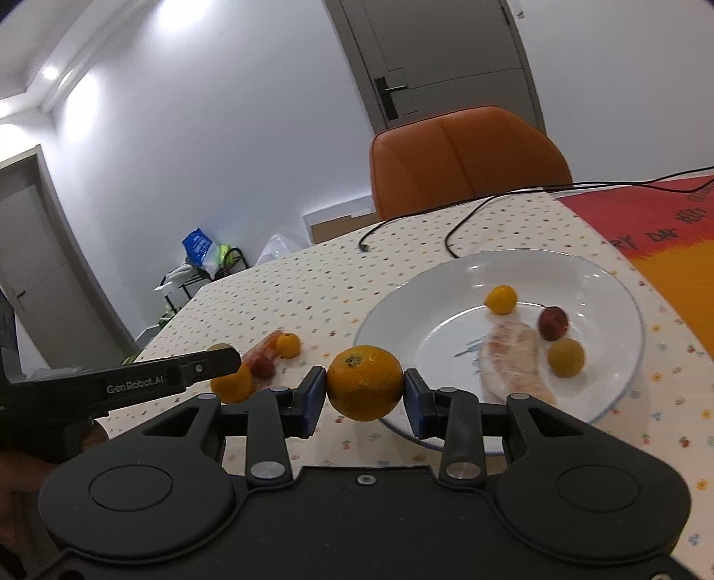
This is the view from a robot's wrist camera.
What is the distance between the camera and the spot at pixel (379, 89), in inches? 56.0 inches.
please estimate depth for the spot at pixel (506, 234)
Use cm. 39.7 centimeters.
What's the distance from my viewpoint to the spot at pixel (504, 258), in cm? 28.2 centimeters.
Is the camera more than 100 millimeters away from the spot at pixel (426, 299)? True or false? True.
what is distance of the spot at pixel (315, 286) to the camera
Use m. 0.448 meters.
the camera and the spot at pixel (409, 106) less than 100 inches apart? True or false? True.
